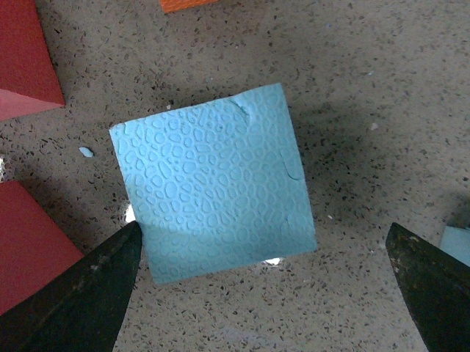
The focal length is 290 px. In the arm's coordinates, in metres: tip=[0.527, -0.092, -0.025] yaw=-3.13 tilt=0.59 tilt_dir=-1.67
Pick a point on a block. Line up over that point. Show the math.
Block: at (213, 171)
Going straight down, the gripper lands at: (264, 233)
Gap right in the image ≈ -0.019 m
Gap up in the image ≈ 0.020 m
Image right, in the arm's axes = (cos(yaw), sin(yaw)) = (cos(-3.13), sin(-3.13)) = (-1.000, -0.012)
Image up, in the arm's axes = (-sin(yaw), cos(yaw)) = (0.012, -1.000)
Move = gap right * image right + gap up * image up = -0.019 * (-1.000, -0.012) + 0.020 * (0.012, -1.000) = (0.019, -0.020) m
New position = tip + move = (0.527, -0.092) + (0.019, -0.020) = (0.546, -0.112) m
Length of the move = sqrt(0.019^2 + (-0.020)^2) = 0.028 m
Lined up already (within 0.02 m)? 0.028 >= 0.02, so no
